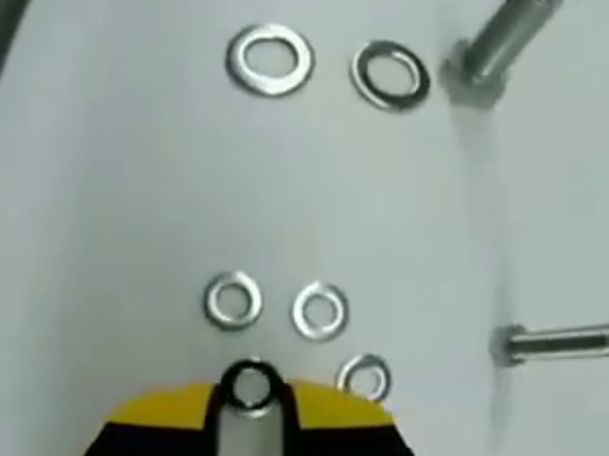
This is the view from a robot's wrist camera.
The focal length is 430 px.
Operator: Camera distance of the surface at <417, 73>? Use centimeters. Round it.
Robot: around 17 cm
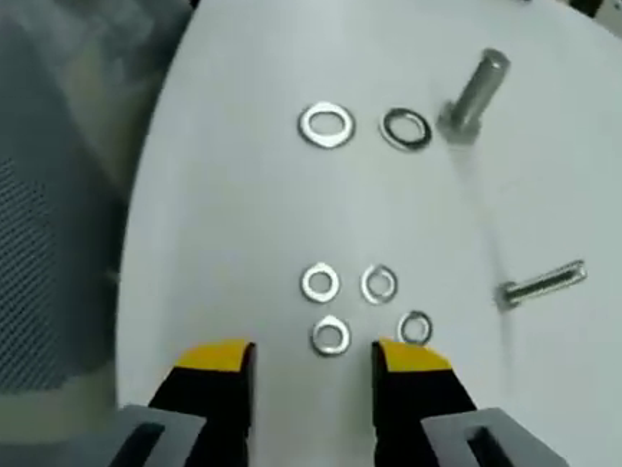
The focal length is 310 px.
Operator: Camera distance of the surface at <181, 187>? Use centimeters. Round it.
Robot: around 16 cm
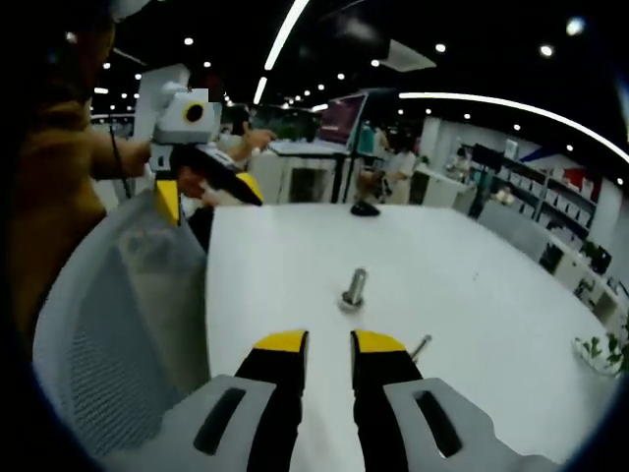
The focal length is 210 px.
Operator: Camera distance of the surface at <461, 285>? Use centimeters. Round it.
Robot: around 39 cm
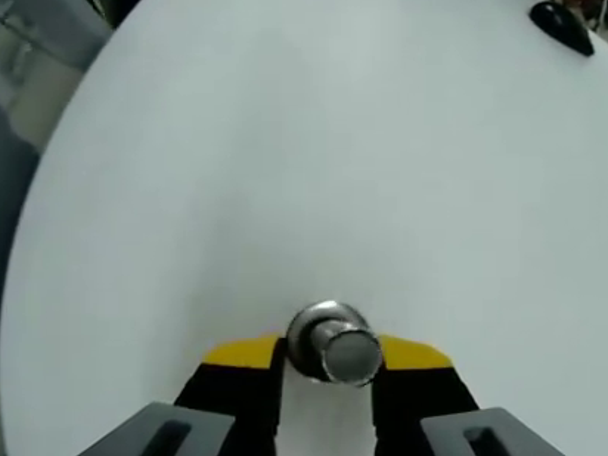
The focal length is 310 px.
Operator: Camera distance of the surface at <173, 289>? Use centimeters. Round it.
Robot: around 15 cm
